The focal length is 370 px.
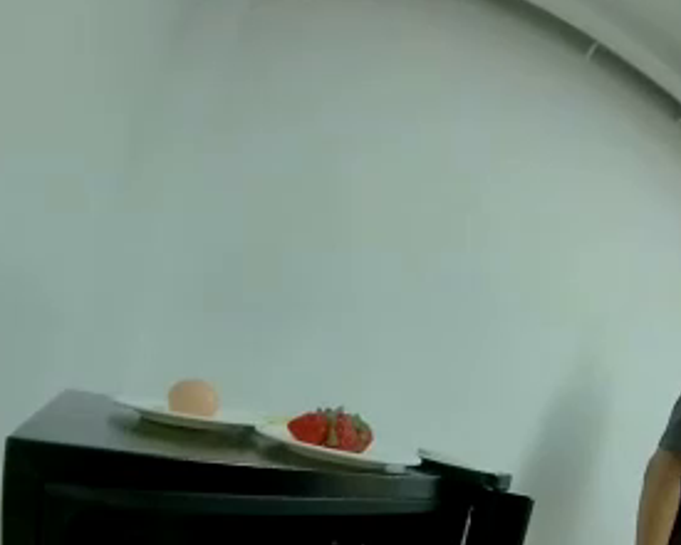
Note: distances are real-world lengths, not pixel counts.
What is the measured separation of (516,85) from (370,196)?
0.772 metres

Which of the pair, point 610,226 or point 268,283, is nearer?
point 268,283

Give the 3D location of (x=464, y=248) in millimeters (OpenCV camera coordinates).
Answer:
(358, -79, 1110)

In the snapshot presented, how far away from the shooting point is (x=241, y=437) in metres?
0.276

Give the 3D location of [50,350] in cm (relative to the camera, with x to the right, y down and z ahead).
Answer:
(-70.9, 14.1, 77.0)

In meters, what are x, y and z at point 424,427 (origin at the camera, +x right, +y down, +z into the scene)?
(0.238, 0.411, 0.952)

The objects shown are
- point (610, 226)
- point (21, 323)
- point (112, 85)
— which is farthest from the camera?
point (610, 226)

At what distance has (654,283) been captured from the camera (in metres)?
1.255

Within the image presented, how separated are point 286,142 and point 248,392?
2.285 ft

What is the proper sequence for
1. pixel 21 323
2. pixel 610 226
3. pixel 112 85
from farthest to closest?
pixel 610 226 → pixel 112 85 → pixel 21 323

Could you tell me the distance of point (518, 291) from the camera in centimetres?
111.5

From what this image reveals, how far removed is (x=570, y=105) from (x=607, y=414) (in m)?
1.158

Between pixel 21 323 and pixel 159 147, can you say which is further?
pixel 159 147

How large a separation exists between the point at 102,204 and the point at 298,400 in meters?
0.726

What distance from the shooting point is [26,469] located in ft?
0.421

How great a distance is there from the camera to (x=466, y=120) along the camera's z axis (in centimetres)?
124.0

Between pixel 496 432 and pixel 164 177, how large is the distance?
3.849 feet

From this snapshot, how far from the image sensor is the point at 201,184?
1.005m

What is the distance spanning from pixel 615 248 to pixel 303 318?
1.143 metres

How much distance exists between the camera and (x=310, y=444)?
28.1 centimetres

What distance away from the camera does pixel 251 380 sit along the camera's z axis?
0.895 metres

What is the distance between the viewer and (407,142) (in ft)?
3.836

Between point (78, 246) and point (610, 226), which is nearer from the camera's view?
point (78, 246)
